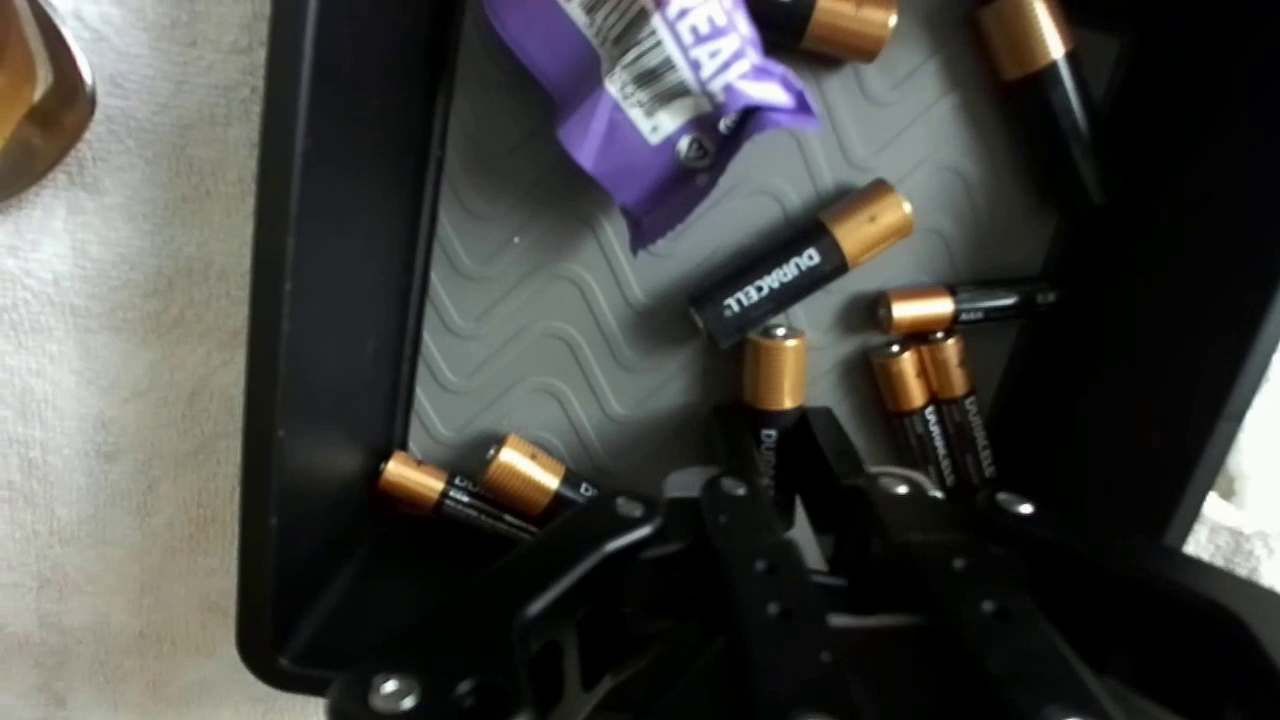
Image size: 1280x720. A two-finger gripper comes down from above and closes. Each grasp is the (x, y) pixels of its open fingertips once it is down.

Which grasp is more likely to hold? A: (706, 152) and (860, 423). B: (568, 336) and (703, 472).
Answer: A

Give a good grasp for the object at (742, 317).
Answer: [[649, 344], [954, 201]]

